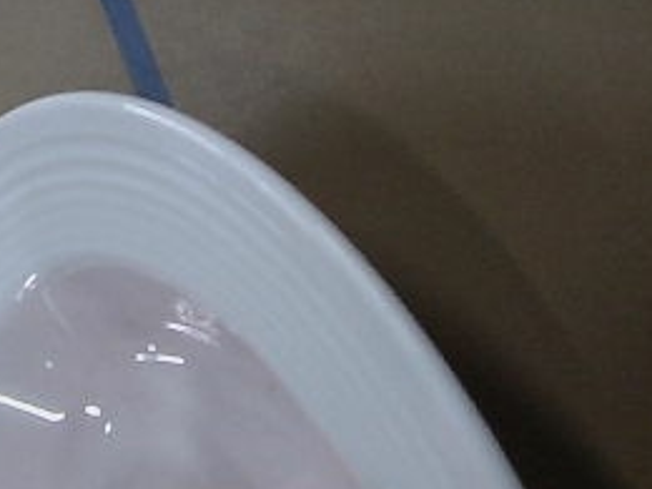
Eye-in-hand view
> depth from camera for the spot at x=530, y=407
In m, please.
Its depth is about 0.18 m.
> Compare the spot at x=76, y=339 with the spot at x=254, y=337: which one is closer to the camera?
It looks like the spot at x=254, y=337 is nearer.
> What depth does the camera see the spot at x=61, y=48 at, in m?
The spot at x=61, y=48 sits about 0.26 m away.
> Length of the straight line joining the spot at x=530, y=407 and the spot at x=272, y=116, in m?
~0.07 m
> From the camera's point of view, which is nearer: the spot at x=21, y=8 or the spot at x=272, y=116?
Going with the spot at x=272, y=116.
> In the actual world, the spot at x=61, y=48 is how far from the spot at x=13, y=229, in m?
0.06 m
> Check whether the distance from the camera to the spot at x=13, y=229 is below 0.4 m. Reply YES or NO.
YES
